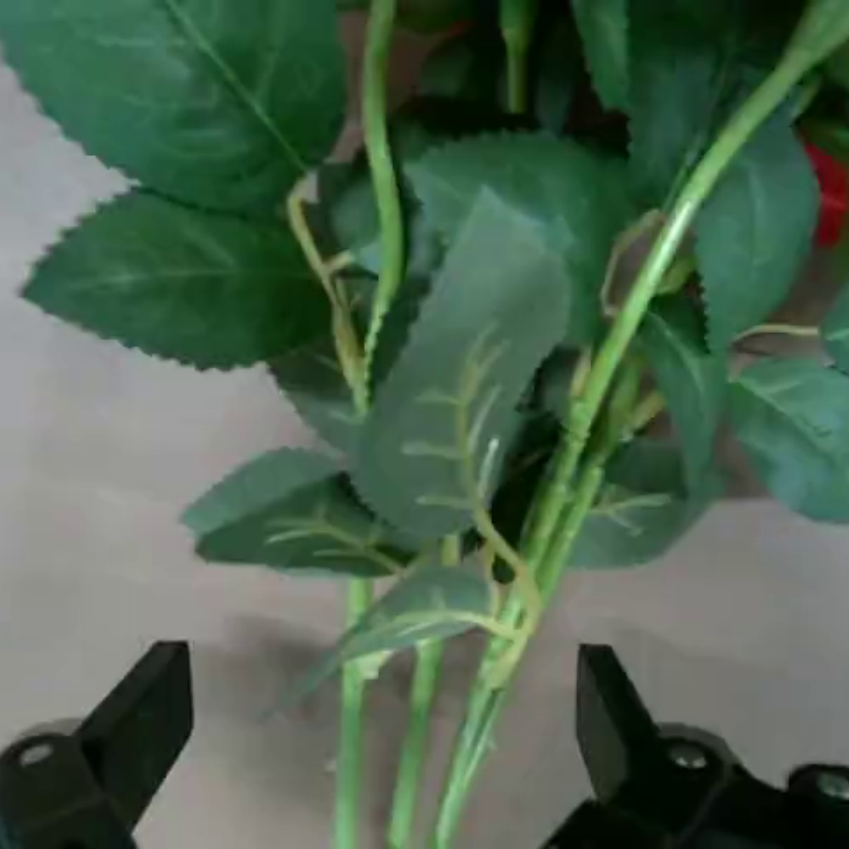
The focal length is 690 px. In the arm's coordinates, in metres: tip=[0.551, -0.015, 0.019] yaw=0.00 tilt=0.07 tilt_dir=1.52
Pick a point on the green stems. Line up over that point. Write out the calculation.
Green stems: at (418, 733)
Going straight down, the gripper lands at: (387, 656)
Error right in the picture: about 0.007 m
Error up in the picture: about -0.026 m
Picture right, in the arm's axes = (cos(yaw), sin(yaw)) = (cos(0.00), sin(0.00)) = (1.000, 0.000)
Picture up, in the arm's axes = (-sin(yaw), cos(yaw)) = (0.000, 1.000)
Move = error right * picture right + error up * picture up = 0.007 * (1.000, 0.000) + (-0.026) * (0.000, 1.000) = (0.007, -0.026) m
Goal = tip + move = (0.551, -0.015) + (0.007, -0.026) = (0.558, -0.041) m
Length of the move = sqrt(0.007^2 + (-0.026)^2) = 0.027 m
Lined up to begin with (within 0.02 m)? 0.027 >= 0.02, so no
